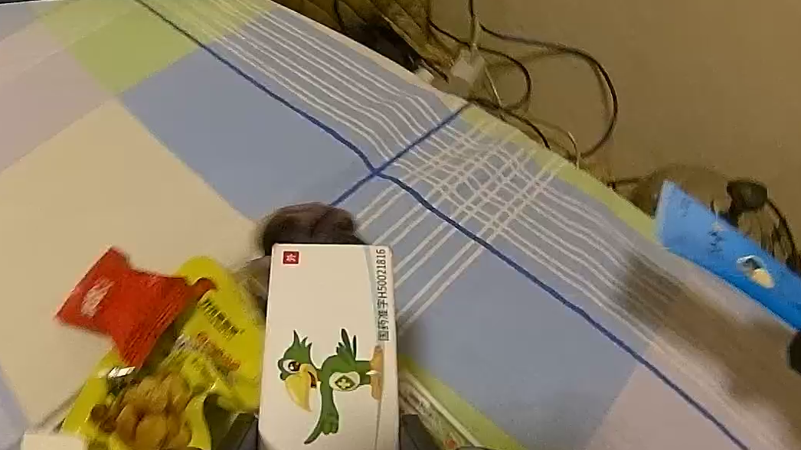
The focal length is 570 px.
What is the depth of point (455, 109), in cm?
34.0
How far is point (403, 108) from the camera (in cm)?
33.9
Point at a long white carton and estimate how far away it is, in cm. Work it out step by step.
Location: (329, 405)
Edges: (259, 413), (398, 413)
Span in the image = 398 - 259 = 139 px
Actual span ≈ 3.8 cm
Depth = focal length · actual span / span in the image = 570 · 3.8 / 139 = 15.6 cm
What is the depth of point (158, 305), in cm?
23.7
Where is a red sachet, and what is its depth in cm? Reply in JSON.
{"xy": [129, 304], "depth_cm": 23.3}
